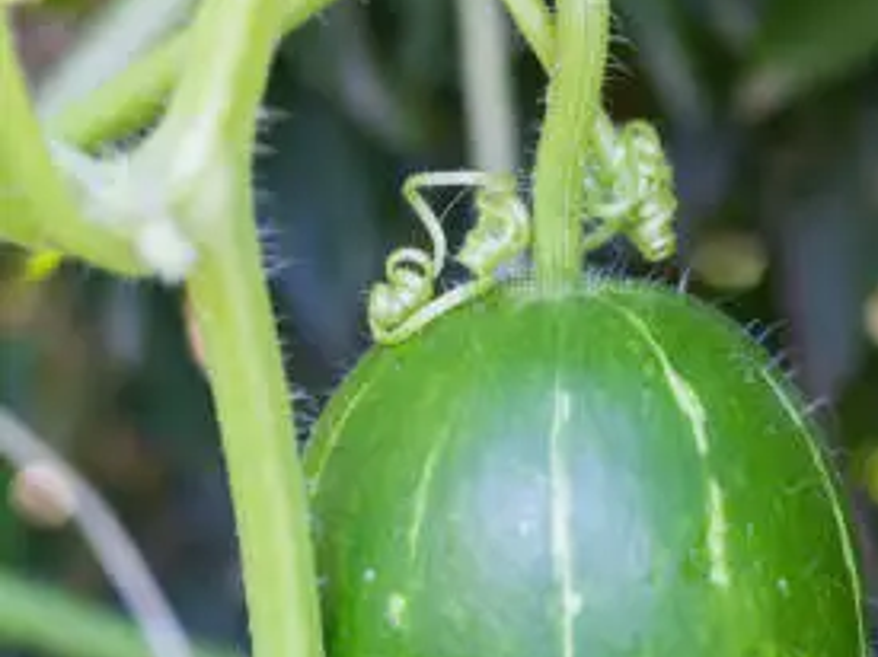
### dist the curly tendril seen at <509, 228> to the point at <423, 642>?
6.9 cm.

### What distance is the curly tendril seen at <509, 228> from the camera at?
60.5 cm.

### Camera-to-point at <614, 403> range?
58.8 cm.

